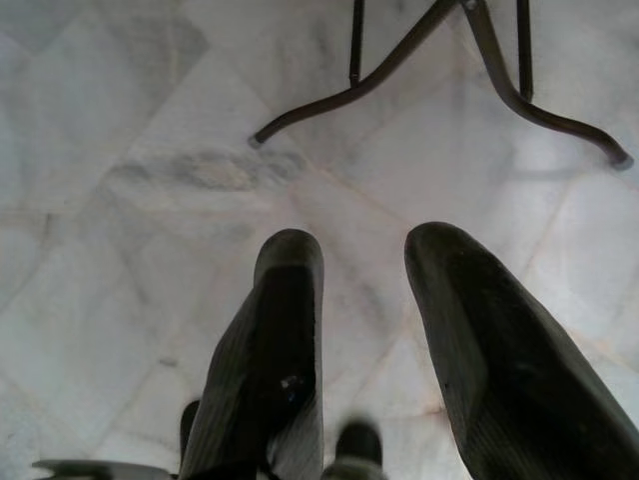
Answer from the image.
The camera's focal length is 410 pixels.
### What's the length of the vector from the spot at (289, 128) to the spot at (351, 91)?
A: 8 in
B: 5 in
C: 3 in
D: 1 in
A: 8 in

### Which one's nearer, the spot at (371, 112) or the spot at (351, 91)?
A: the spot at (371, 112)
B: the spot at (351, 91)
B: the spot at (351, 91)

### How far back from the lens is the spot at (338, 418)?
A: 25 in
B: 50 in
A: 25 in

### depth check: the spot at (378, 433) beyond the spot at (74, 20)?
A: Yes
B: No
B: No

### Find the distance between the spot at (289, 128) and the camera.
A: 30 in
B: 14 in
A: 30 in

